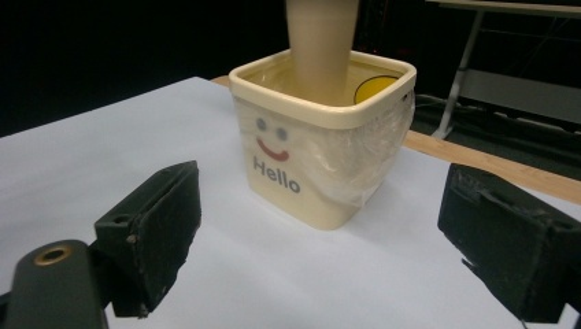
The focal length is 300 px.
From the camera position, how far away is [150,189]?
7.2 cm

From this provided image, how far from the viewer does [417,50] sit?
79.78 inches

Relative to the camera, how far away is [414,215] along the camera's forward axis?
0.35 metres

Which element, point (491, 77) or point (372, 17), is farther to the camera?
point (372, 17)

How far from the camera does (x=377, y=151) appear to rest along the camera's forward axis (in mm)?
272

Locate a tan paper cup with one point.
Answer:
(322, 41)

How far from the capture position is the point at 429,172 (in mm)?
416

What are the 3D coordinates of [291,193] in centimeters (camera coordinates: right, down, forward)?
(0.1, 3.2, 32.4)

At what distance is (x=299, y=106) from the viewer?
0.25 m

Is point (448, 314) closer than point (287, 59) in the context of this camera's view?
Yes

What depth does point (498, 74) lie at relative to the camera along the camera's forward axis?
1637mm

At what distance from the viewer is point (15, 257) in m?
0.30

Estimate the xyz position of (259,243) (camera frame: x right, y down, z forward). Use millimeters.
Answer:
(-32, 83, 314)

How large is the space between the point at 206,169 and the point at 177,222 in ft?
1.18

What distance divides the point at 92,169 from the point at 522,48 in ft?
6.85

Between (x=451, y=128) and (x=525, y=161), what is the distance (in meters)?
0.43

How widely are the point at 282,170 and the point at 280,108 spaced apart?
7.3 cm
